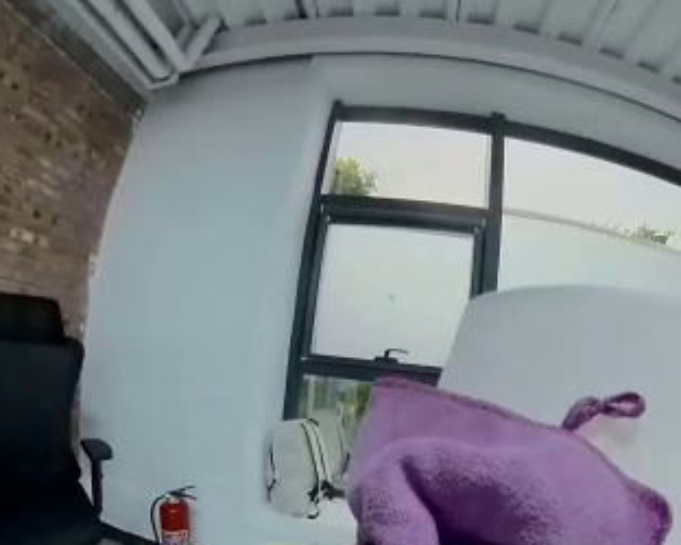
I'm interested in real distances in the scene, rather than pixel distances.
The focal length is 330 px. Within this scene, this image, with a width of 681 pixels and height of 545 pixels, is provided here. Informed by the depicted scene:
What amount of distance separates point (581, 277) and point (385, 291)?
1.045 m

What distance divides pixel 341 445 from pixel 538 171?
6.286ft

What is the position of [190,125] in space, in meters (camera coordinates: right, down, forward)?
(-0.828, -0.844, 1.854)

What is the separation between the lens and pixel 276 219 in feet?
5.055

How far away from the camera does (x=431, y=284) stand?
5.295 feet

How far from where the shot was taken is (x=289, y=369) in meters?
1.563

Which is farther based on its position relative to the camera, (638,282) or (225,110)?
(225,110)

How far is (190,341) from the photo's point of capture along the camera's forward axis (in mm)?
1442

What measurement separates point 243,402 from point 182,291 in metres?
0.602

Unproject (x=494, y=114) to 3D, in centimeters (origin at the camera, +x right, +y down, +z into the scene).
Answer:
(83.4, -96.6, 181.0)

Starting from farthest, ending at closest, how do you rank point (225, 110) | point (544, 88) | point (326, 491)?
point (225, 110) > point (544, 88) > point (326, 491)

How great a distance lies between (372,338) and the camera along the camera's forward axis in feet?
5.216

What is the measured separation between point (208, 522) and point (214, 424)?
46.2 cm

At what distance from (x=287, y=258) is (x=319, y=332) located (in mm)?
397

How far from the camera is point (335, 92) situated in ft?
6.432

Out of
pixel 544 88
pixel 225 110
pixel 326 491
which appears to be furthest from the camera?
pixel 225 110

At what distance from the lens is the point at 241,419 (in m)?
1.283

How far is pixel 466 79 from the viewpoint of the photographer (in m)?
1.663

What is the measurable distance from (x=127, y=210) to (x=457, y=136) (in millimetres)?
1846

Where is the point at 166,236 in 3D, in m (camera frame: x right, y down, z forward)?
(-0.854, -0.209, 1.646)

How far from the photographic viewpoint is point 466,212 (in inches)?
64.61

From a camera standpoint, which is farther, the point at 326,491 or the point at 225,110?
the point at 225,110
